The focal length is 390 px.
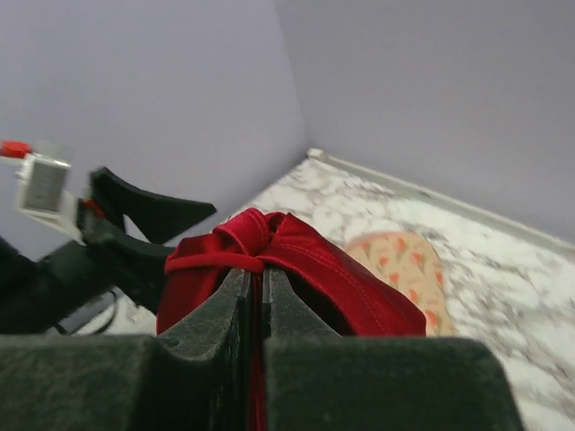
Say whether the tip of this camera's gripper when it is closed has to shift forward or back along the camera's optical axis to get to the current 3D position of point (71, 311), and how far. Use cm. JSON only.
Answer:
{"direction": "forward", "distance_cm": 17.4}

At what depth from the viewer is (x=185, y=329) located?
0.267ft

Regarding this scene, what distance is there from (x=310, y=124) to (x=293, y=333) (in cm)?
98.5

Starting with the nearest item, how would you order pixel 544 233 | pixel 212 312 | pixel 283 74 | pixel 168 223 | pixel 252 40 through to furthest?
1. pixel 212 312
2. pixel 168 223
3. pixel 544 233
4. pixel 252 40
5. pixel 283 74

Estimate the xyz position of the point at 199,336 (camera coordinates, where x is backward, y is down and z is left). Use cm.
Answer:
(-7.6, 2.4, 1.7)

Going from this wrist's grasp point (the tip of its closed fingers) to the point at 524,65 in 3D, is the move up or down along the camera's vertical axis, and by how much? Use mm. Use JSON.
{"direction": "up", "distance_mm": 236}

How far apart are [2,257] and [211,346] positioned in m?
0.304

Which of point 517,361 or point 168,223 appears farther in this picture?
point 517,361

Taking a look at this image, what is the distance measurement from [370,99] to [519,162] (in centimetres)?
31.2

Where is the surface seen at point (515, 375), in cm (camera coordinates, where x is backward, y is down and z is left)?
(-53.4, 21.9, -31.1)

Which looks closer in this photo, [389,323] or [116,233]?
[389,323]

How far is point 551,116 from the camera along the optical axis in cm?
58.4

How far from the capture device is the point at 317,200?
0.902 metres

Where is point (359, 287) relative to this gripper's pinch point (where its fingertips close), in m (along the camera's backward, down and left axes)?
(0.007, 0.007, -0.037)

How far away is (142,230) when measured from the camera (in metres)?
0.380

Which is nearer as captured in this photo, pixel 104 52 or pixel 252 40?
pixel 104 52

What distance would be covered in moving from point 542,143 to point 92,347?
2.392 ft

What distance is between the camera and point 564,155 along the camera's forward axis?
0.605 m

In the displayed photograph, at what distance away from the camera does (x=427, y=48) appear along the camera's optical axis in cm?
66.4

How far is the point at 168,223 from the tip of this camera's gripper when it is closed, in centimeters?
26.2

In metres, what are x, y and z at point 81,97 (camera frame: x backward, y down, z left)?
(-0.657, -0.203, 0.355)

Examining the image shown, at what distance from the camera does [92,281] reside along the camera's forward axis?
0.315 metres

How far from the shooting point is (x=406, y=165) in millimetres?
864

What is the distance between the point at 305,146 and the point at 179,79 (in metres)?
0.421

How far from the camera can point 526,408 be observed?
0.503m

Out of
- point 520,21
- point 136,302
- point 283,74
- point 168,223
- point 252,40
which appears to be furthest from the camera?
point 283,74

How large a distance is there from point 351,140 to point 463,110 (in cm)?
30.2
